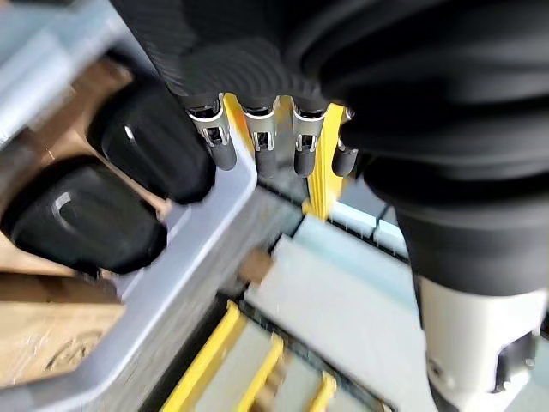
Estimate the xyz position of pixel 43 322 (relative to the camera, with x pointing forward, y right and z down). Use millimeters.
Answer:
(389, -344, 146)

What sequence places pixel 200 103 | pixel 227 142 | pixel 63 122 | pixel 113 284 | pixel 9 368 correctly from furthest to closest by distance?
pixel 113 284 → pixel 9 368 → pixel 63 122 → pixel 227 142 → pixel 200 103

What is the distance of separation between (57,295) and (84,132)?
25.1cm

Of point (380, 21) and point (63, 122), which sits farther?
point (63, 122)

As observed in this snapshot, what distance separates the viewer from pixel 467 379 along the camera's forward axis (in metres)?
0.073

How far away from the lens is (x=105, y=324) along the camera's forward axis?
1.650 feet

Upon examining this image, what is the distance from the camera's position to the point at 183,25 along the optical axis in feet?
0.218

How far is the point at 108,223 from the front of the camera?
1.384ft

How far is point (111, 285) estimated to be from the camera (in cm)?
53.0

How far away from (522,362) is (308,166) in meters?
0.137

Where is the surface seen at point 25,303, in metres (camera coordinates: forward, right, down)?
(0.351, -0.335, 0.108)

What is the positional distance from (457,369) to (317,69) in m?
0.087

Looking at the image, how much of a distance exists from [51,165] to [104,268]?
7.77 inches

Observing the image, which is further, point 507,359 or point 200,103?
point 200,103

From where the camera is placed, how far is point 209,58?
0.075 m

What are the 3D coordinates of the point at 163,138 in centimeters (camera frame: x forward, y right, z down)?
(41.4, -18.0, -12.7)

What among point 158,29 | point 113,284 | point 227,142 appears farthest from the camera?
point 113,284

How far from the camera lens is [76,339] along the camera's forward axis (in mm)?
463

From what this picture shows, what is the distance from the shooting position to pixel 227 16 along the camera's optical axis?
0.062 meters

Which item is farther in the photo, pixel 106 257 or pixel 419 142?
pixel 106 257

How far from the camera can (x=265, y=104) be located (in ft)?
0.382

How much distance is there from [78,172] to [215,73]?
354 mm

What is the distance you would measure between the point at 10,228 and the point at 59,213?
0.051m
